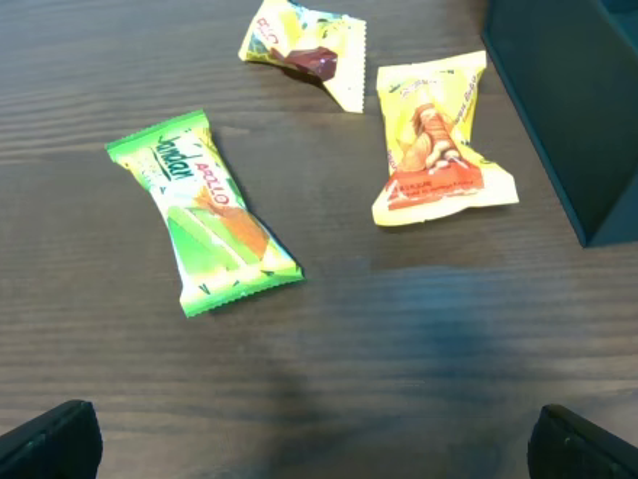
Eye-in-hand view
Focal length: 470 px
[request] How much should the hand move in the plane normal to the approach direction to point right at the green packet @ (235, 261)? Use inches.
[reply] 1.3 in to the left and 0.8 in down.
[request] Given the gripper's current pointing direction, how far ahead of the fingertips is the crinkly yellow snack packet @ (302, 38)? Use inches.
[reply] ~9.9 in.
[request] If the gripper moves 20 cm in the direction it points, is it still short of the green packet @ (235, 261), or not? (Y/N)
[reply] N.
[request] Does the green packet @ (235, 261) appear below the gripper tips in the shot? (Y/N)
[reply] N.
